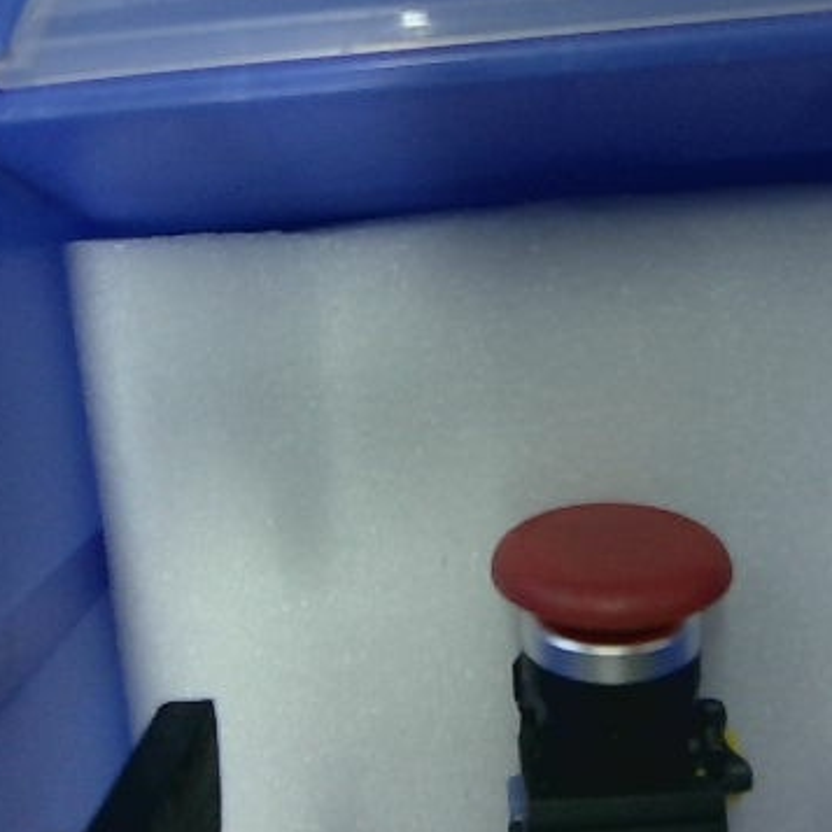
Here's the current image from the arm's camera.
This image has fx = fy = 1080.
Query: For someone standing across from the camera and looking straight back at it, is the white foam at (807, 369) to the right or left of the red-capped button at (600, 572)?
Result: Left
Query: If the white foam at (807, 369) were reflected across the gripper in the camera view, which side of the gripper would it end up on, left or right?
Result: Left
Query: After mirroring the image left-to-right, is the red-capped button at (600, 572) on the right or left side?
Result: Left
